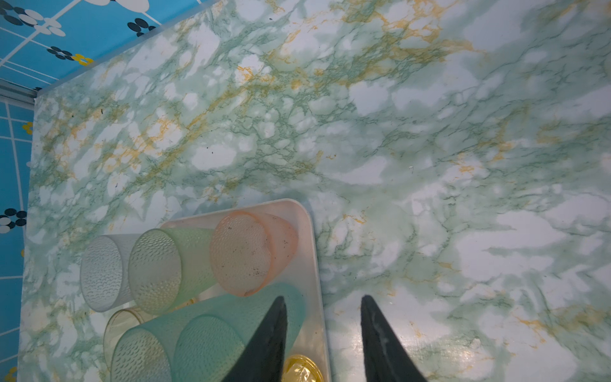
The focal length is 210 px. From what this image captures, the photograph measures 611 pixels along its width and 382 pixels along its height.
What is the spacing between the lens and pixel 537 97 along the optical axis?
20.8 centimetres

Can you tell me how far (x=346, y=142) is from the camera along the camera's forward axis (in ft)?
0.87

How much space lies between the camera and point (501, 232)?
208mm

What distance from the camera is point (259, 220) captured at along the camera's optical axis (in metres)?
0.20

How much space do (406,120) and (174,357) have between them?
0.30 m

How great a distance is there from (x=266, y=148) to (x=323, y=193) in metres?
0.10

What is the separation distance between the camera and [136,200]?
378 millimetres

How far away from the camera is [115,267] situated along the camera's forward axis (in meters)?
0.23

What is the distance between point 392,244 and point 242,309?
0.528 feet

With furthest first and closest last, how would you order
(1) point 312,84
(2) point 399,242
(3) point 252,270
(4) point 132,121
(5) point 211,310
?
(4) point 132,121
(1) point 312,84
(2) point 399,242
(3) point 252,270
(5) point 211,310

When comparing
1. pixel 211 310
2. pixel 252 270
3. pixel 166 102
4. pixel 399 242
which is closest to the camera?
pixel 211 310

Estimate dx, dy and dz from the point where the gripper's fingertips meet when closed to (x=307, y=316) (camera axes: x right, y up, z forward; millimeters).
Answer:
(-17, -97, 162)

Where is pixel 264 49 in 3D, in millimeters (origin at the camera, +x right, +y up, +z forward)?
(-85, 188, 316)

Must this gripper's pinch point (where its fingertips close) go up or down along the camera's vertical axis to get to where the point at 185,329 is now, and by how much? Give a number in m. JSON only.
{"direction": "down", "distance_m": 0.058}

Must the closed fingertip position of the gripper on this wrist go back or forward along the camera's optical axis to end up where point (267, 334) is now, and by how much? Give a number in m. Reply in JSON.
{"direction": "back", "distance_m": 0.024}

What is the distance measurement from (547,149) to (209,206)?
40.7 cm

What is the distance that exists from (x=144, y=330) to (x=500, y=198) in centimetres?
34.6

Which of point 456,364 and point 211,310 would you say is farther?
point 456,364

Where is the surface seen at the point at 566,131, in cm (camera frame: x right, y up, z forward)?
(22.6, 4.7, 19.8)

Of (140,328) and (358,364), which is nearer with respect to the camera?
(140,328)

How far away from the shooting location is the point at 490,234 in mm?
210

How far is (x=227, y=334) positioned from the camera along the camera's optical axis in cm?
15.9

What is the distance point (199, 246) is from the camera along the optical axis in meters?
0.22

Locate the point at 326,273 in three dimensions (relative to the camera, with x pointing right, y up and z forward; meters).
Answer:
(0.004, -0.100, 0.258)

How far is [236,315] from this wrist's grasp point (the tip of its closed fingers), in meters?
0.11

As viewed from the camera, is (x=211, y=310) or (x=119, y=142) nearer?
(x=211, y=310)
